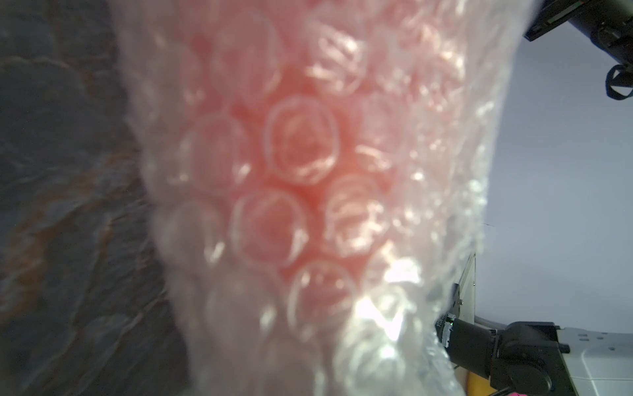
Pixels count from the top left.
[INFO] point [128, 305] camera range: 2.9 inches
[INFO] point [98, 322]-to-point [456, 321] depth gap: 10.6 inches
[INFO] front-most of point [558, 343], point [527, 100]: point [558, 343]
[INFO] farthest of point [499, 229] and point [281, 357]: point [499, 229]
